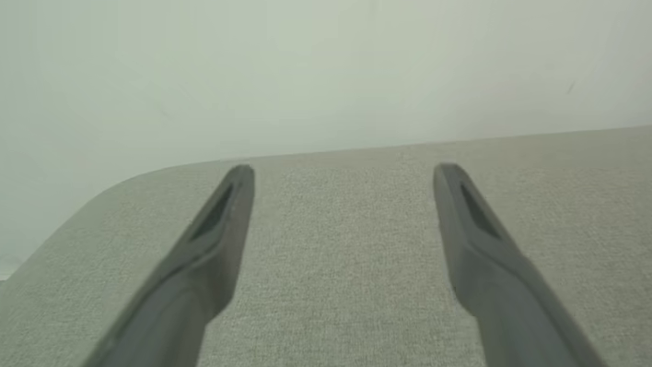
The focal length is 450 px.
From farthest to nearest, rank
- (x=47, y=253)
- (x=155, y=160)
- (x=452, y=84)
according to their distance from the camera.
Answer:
1. (x=155, y=160)
2. (x=452, y=84)
3. (x=47, y=253)

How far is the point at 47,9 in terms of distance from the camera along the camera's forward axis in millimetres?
651

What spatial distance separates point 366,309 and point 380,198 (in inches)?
5.06

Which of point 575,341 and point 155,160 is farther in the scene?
point 155,160

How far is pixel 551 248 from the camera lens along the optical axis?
308mm

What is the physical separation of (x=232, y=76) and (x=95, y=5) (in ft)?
0.72

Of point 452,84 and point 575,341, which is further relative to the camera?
point 452,84

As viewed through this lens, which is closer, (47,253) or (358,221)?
(358,221)

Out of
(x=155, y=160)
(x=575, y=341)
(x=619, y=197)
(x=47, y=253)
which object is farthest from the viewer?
(x=155, y=160)

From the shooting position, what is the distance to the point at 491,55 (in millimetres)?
623

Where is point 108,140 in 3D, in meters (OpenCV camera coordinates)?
(-0.357, -0.071, 0.741)

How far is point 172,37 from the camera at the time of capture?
653mm

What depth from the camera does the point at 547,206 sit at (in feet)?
1.15

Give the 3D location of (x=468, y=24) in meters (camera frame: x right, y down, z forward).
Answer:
(0.197, -0.220, 0.606)

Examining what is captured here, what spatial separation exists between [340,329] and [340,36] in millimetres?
461

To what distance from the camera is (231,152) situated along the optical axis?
0.73 metres

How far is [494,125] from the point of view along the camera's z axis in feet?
2.20

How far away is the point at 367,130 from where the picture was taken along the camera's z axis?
27.26 inches

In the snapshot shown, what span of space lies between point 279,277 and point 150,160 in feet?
1.66

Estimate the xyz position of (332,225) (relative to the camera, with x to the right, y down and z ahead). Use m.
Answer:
(0.006, 0.034, 0.371)

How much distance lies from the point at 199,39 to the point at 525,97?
0.48 metres

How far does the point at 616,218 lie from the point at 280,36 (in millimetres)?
482

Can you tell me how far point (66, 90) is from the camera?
708 mm
